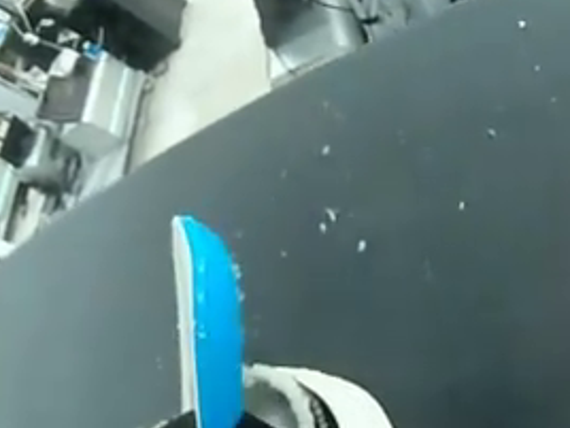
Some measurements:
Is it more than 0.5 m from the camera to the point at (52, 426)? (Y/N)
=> N
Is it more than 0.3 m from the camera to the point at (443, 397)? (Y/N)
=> N
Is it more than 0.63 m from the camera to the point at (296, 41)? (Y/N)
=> Y
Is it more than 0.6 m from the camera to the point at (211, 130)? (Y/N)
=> N
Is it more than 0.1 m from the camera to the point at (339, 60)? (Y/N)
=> Y
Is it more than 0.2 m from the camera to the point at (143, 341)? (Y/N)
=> Y
